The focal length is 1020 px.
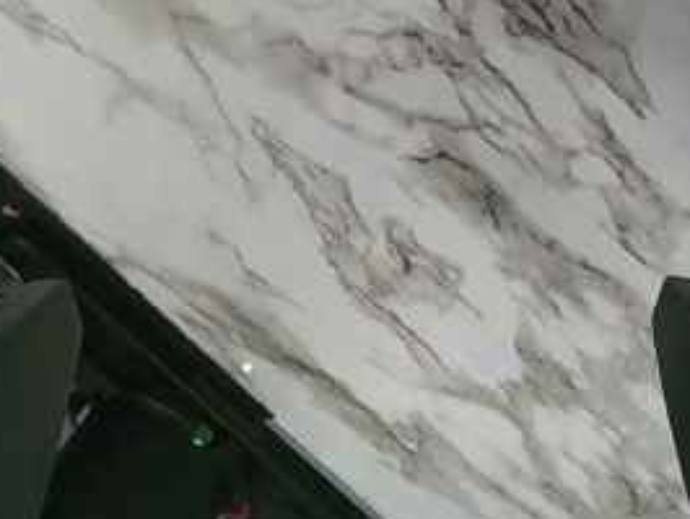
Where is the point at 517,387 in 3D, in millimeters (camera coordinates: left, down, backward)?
(-48, 35, -282)

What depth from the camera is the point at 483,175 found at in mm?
224

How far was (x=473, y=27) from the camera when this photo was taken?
19.5 centimetres

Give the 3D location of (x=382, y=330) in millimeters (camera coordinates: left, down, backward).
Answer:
(-11, 20, -294)

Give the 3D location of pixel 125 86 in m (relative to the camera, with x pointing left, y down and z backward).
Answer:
(0.057, -0.045, -0.266)

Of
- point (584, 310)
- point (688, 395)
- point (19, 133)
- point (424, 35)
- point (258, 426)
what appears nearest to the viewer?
point (688, 395)

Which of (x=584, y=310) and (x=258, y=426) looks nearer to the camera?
(x=584, y=310)

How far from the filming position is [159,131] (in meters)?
0.27

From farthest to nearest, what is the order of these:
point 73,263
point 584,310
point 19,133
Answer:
1. point 73,263
2. point 19,133
3. point 584,310

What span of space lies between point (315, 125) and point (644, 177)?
7.9 cm

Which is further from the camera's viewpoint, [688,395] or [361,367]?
[361,367]

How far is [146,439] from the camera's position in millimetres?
366

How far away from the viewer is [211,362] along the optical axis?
1.214ft

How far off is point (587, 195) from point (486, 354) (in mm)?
75

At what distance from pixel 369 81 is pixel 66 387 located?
10.2cm

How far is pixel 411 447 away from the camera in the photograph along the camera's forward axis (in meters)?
0.34

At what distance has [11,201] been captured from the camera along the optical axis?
0.35m

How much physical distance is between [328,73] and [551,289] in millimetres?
74

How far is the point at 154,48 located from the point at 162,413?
0.17 m

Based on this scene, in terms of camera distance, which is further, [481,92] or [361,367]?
[361,367]

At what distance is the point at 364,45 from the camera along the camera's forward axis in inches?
8.40

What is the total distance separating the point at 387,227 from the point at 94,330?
0.16 m

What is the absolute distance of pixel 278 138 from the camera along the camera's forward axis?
251 mm
